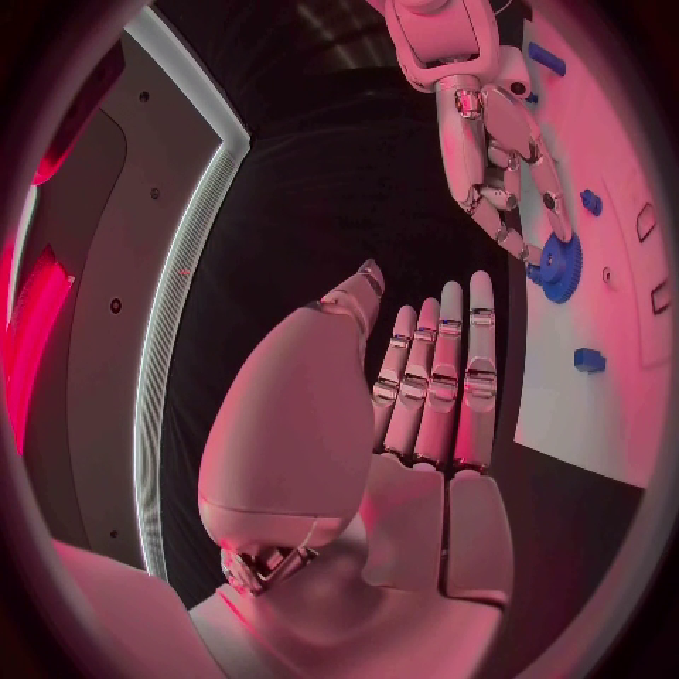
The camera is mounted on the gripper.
Looking at this photo, what's the depth of the spot at pixel (491, 265)? Roughly 52.5 centimeters.
distance from camera to the spot at pixel (357, 183)? Estimated at 72.8 centimeters.
Depth of the spot at pixel (299, 286) from the viewer? 70.8 centimeters from the camera.
Which is nearer in depth, the spot at pixel (285, 266) or the spot at pixel (217, 186)? The spot at pixel (285, 266) is the nearer one.
